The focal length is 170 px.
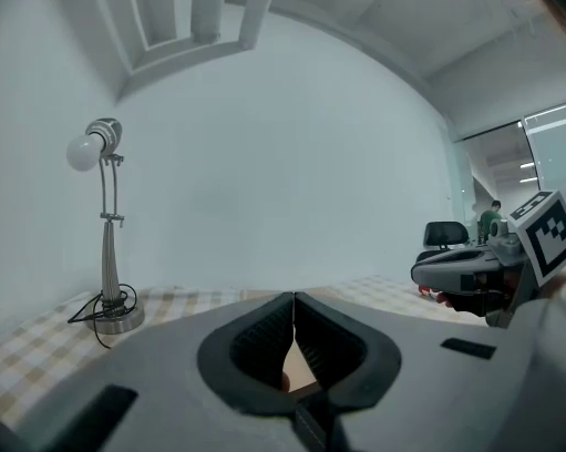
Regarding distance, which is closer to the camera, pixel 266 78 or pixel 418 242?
pixel 266 78

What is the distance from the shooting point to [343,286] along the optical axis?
25.36 inches

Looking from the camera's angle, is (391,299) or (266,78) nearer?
(391,299)

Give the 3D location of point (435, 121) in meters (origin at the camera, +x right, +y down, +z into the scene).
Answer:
(1.628, -1.087, 1.169)

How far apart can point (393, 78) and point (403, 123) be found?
536 millimetres

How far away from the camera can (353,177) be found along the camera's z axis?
731mm

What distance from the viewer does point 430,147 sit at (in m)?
1.050

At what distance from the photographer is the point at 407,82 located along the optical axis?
1.031 m

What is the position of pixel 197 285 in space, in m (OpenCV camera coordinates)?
(-0.287, 0.203, 0.522)

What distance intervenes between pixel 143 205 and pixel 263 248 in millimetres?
438

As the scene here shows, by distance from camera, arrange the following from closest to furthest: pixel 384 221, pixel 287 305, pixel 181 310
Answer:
pixel 287 305
pixel 181 310
pixel 384 221

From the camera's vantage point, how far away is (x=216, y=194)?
54.2 centimetres

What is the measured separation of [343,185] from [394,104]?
0.919m

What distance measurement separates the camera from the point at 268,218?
60.0 cm

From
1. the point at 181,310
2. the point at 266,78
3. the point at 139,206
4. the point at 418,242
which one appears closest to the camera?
the point at 181,310

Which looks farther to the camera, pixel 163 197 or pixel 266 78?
pixel 266 78

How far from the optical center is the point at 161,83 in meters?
0.454

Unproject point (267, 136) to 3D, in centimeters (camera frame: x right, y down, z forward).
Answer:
(-6.3, -34.9, 59.9)

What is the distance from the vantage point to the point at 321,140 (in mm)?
676

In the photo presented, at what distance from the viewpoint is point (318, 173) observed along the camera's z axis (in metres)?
0.667

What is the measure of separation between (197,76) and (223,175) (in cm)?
47.0

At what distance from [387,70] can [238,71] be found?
4.357 ft

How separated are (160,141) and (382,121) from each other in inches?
46.65
